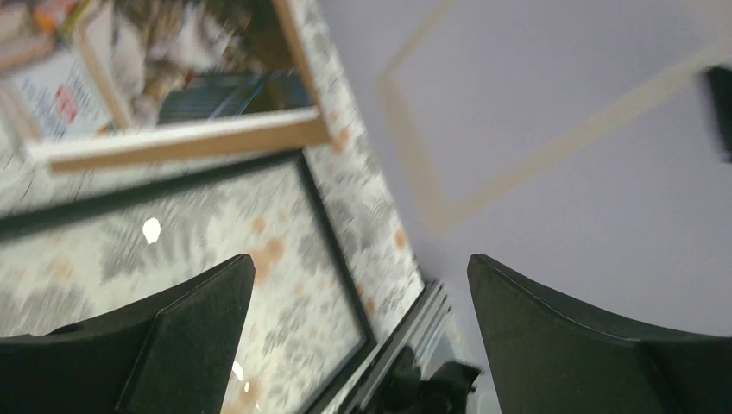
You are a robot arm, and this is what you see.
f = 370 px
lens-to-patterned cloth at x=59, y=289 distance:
30.0cm
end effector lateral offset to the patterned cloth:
25.0cm left
